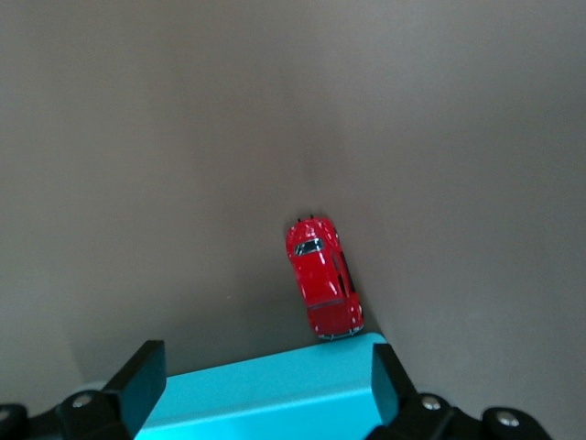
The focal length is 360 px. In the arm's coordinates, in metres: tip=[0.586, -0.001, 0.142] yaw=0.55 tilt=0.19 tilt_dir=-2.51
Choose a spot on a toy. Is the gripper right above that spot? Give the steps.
Toy: pixel (323, 280)
Spot straight below the gripper: (304, 285)
Error right in the image ≈ 0.014 m
Error up in the image ≈ 0.004 m
Image right, in the arm's axes = (cos(yaw), sin(yaw)) = (cos(0.55), sin(0.55)) = (0.853, 0.523)
Image up, in the arm's axes = (-sin(yaw), cos(yaw)) = (-0.523, 0.853)
Move = error right × image right + error up × image up = 0.014 × (0.853, 0.523) + 0.004 × (-0.523, 0.853) = (0.010, 0.011) m
Goal = tip + move = (0.586, -0.001) + (0.010, 0.011) = (0.596, 0.010) m
Distance to move = √(0.010² + 0.011²) = 0.015 m
Lined up (within 0.02 m)? 0.015 < 0.02, so yes
